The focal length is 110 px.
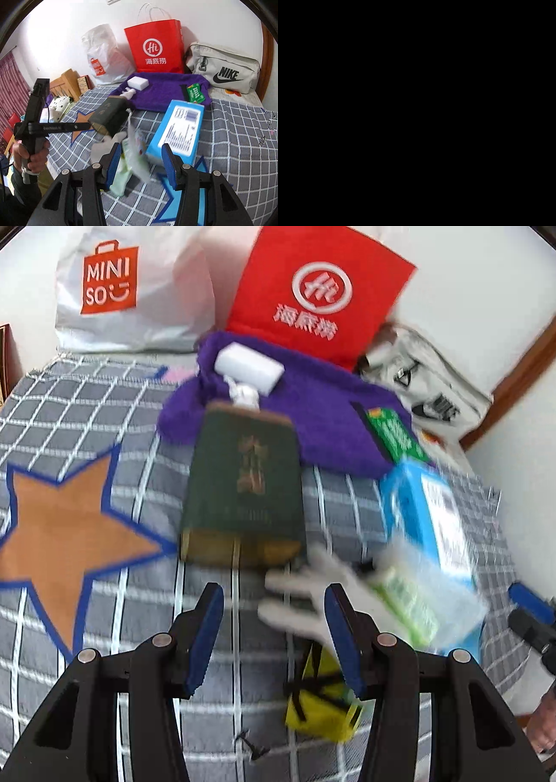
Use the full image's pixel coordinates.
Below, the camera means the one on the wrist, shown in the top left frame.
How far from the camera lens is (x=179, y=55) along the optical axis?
360 millimetres

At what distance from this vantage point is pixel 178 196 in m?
0.16

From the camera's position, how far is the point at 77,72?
2.732 ft

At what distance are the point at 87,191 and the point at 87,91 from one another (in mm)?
613

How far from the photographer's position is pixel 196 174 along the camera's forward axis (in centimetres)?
6.4

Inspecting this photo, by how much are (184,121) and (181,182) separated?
16.7cm

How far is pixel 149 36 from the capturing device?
34.1cm

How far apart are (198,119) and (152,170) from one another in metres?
0.15

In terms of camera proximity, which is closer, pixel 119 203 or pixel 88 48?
pixel 119 203

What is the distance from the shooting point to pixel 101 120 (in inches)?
10.61

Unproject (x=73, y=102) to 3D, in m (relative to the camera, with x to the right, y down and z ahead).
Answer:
(-0.806, -0.189, 1.070)

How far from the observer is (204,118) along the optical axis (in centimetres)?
27.5

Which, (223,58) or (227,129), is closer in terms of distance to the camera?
(227,129)

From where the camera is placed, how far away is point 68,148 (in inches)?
12.03

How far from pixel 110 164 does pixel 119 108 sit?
238 millimetres

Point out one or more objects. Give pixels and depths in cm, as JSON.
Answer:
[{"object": "purple towel", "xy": [161, 88], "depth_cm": 41.2}, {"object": "blue box", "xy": [178, 132], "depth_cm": 20.0}]

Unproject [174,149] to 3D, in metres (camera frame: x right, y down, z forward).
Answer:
(0.059, 0.055, 0.179)

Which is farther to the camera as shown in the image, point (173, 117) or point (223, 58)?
point (223, 58)
